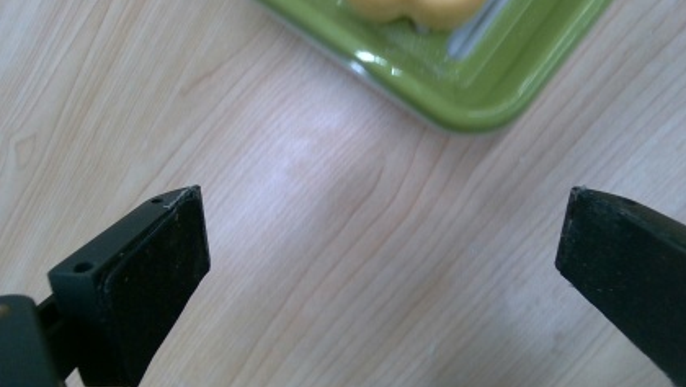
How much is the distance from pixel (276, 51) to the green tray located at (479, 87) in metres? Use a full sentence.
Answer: Pixel (276, 51) and the green tray located at (479, 87) sit about 0.088 m from each other.
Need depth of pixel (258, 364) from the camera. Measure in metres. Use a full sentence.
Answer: Pixel (258, 364) has a depth from the camera of 0.179 m.
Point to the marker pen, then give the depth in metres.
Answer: I can't answer that: there isn't a marker pen in the photo.
